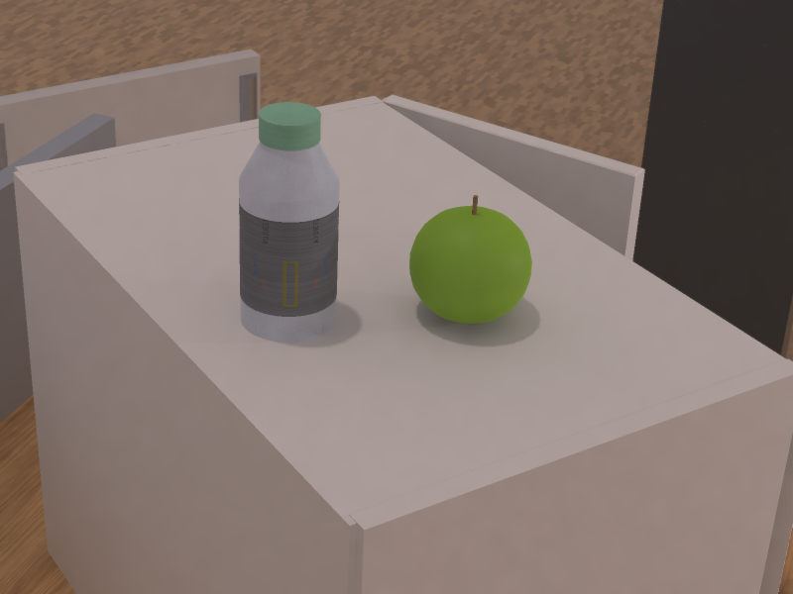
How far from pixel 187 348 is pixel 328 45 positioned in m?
3.975

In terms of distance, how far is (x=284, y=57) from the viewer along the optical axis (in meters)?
4.529

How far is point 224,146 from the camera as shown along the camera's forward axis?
971 mm

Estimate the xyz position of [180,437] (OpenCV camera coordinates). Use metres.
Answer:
(-0.112, 0.073, 0.782)

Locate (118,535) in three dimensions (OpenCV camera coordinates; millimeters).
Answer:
(-169, 145, 915)

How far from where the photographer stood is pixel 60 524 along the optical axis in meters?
1.020

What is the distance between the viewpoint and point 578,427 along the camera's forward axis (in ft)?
2.315

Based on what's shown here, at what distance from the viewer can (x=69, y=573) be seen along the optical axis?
1.031 m

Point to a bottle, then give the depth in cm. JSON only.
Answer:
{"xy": [288, 229], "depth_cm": 73.0}

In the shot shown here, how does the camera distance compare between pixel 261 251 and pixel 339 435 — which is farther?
pixel 261 251

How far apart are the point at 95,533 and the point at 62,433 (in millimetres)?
67

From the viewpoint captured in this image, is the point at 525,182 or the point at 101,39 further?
the point at 101,39

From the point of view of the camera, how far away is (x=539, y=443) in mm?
693

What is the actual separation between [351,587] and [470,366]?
14.5cm

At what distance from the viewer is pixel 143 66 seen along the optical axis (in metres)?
4.415

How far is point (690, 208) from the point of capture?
9.146 ft

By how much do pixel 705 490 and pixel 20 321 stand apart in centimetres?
63.8
